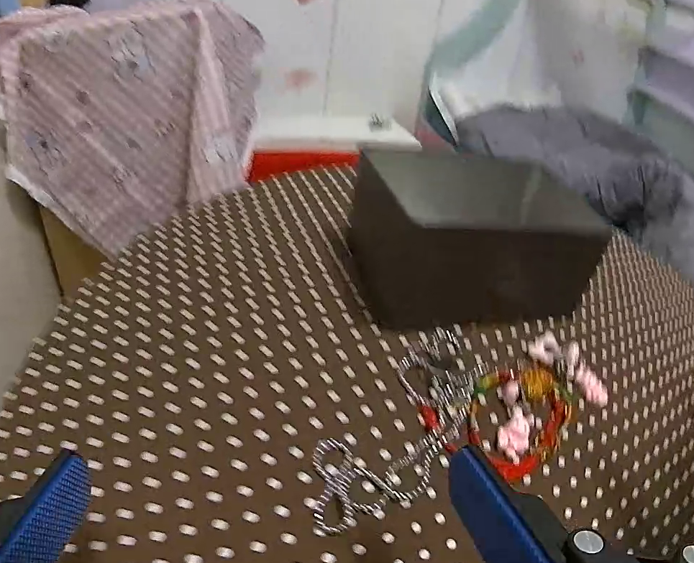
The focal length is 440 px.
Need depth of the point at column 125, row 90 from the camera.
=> 75.2 centimeters
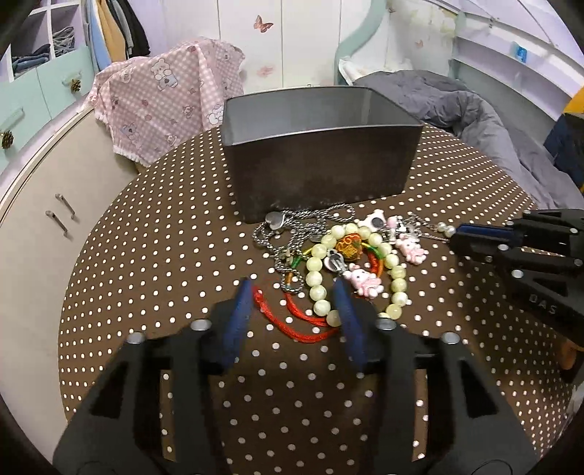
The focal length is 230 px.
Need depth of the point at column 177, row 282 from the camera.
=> 13.5 centimeters
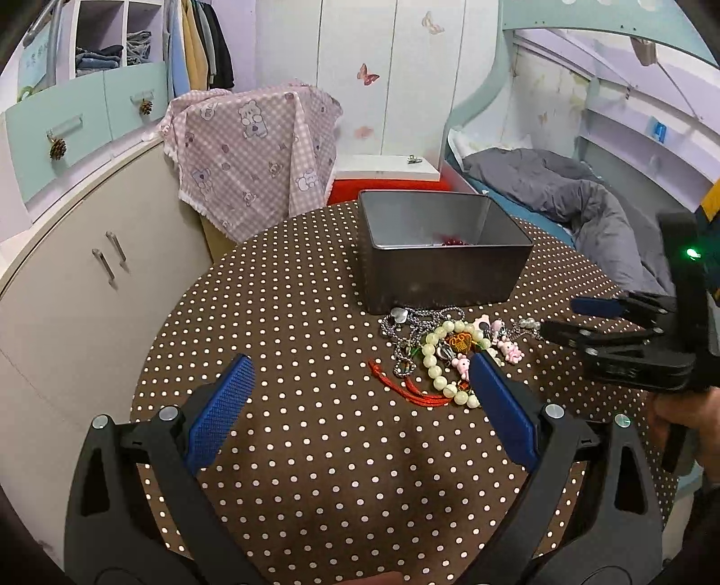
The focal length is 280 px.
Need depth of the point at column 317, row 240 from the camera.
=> 30.4 centimeters
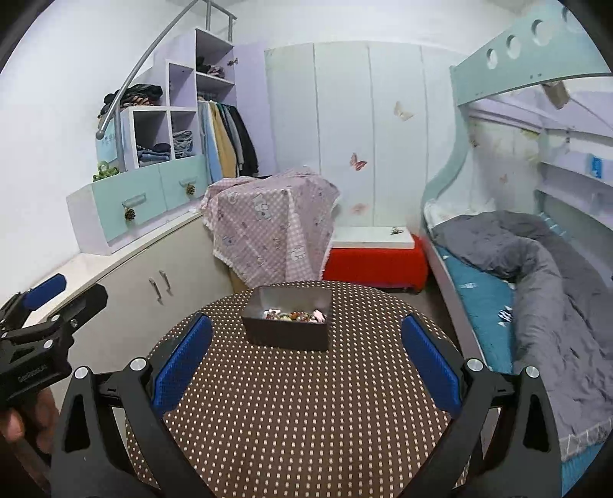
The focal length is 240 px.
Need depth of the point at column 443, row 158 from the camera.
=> 140.1 centimeters
